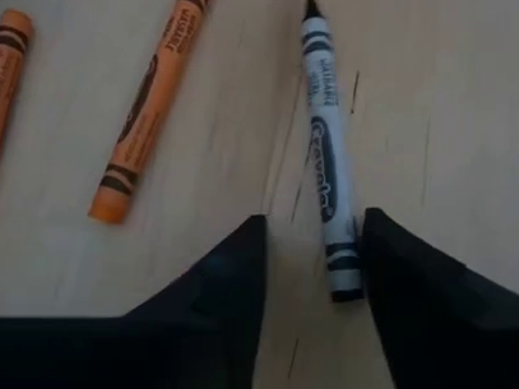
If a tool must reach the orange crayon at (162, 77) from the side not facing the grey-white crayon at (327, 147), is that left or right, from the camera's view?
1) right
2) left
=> 2
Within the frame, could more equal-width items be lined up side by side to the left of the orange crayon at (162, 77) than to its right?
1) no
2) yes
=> 1
